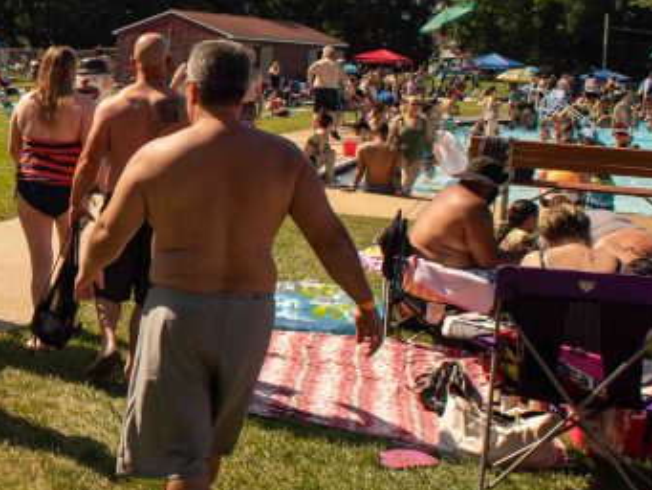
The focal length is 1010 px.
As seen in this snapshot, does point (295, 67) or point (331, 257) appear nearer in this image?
point (331, 257)

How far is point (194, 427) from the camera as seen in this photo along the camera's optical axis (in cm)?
320

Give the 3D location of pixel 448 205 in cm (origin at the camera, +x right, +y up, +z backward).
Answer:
(75, 25, -650)

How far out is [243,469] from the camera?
182 inches

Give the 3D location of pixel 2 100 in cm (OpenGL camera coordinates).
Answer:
(-931, 413, -2824)

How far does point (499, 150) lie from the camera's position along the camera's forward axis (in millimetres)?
9399

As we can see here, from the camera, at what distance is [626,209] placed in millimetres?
18172

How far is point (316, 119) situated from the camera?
48.6ft

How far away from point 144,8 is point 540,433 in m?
44.7

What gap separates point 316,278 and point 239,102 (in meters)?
5.32

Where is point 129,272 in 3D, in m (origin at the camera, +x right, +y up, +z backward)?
(-1.04, -0.15, -5.31)

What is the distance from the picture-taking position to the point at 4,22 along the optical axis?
1889 inches

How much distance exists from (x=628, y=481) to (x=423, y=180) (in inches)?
528

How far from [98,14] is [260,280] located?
1810 inches

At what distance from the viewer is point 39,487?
13.8ft

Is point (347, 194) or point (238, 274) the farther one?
point (347, 194)

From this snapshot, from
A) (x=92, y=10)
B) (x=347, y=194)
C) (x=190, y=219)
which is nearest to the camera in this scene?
(x=190, y=219)

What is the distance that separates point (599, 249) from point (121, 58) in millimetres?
38130

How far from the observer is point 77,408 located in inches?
200

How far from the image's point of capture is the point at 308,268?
8802 millimetres

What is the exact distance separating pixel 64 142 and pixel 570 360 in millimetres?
3022

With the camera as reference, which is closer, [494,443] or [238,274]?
[238,274]

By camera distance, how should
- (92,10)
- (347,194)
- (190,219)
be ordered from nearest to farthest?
(190,219)
(347,194)
(92,10)
